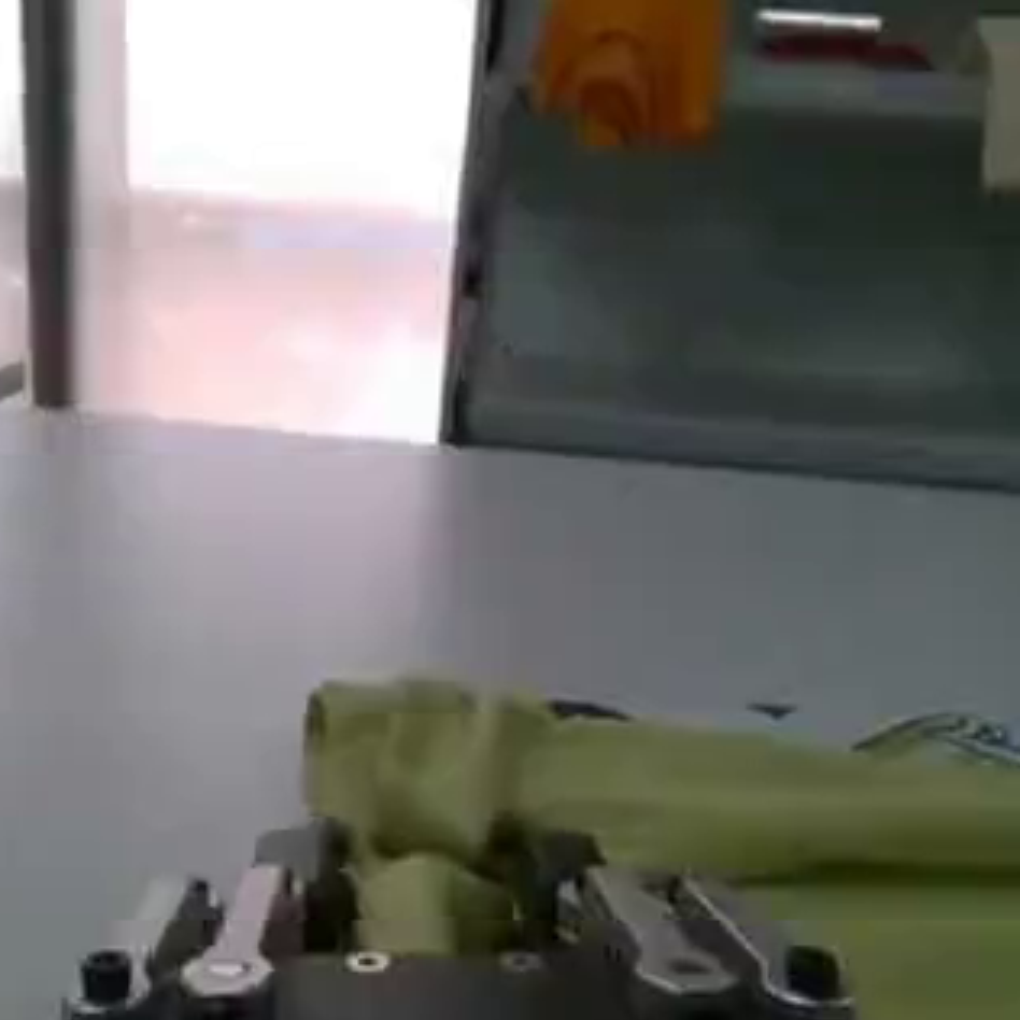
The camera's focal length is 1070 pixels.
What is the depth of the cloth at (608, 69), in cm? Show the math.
Physical size ≈ 18.8 cm
Endpoints: (534, 69), (724, 69)
Apparent size = 724 - 534 = 190 px
Distance from the camera = focal length × physical size / apparent size = 1070 × 18.8 / 190 = 105.9 cm
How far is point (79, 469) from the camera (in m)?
0.536
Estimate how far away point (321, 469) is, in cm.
57.3
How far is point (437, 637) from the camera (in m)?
0.355
